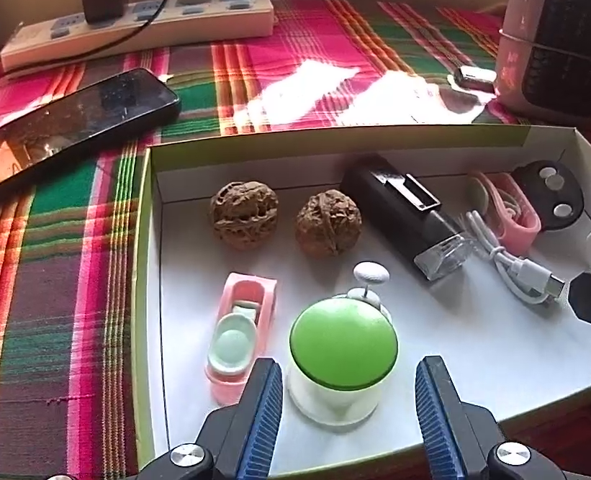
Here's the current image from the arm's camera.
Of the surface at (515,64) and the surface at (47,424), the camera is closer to the surface at (47,424).
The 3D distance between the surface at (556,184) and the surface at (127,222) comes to 0.22 m.
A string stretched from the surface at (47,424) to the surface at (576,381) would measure 0.21 m.
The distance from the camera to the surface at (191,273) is 0.18 m.
